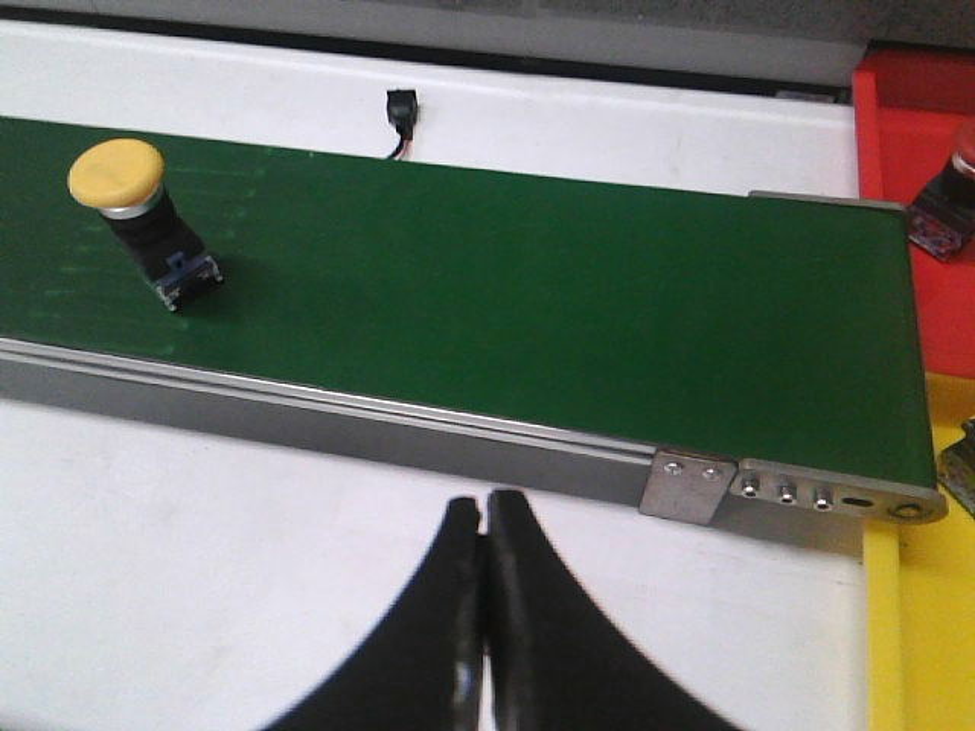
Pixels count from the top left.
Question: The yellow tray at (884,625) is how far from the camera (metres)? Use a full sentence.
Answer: In camera coordinates, the yellow tray at (884,625) has a depth of 0.308 metres.

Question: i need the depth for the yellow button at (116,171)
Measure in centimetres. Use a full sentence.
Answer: The yellow button at (116,171) sits 30.5 centimetres from the camera.

